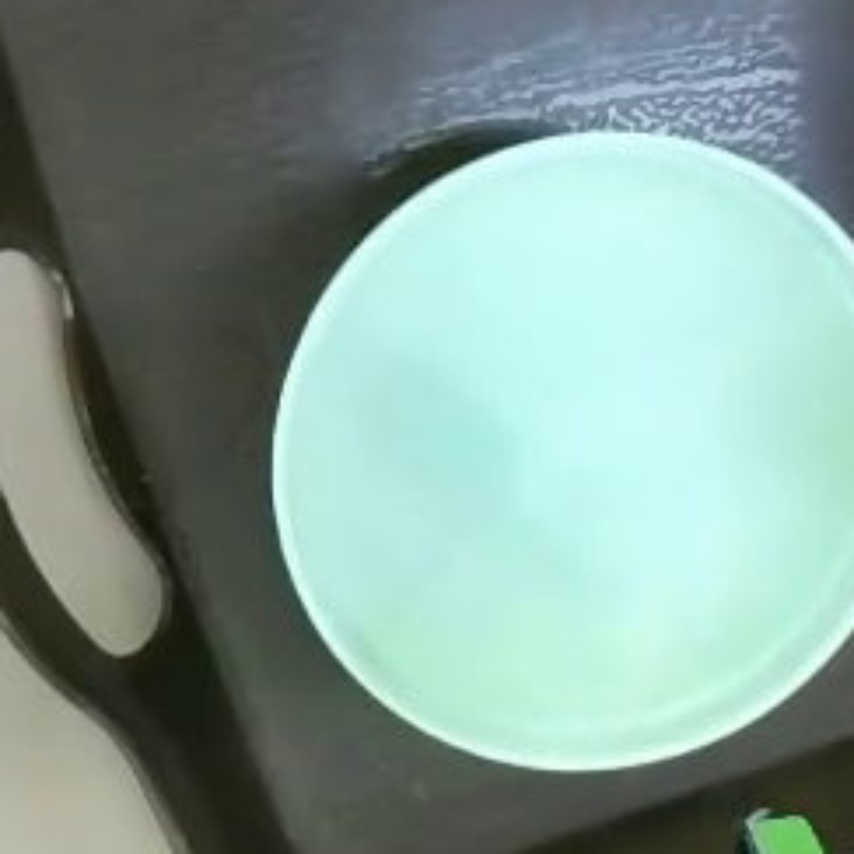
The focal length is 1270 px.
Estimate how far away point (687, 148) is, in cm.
20.6
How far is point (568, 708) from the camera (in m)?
0.233
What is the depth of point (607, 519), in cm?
24.6
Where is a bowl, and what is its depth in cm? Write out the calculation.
Position in the image: (593, 446)
Endpoints: (595, 131), (595, 771)
Size in pixels = 771 - 131 = 640 px
Real size ~ 11.5 cm
Depth = focal length * real size / size in pixels = 1270 * 11.5 / 640 = 22.8 cm
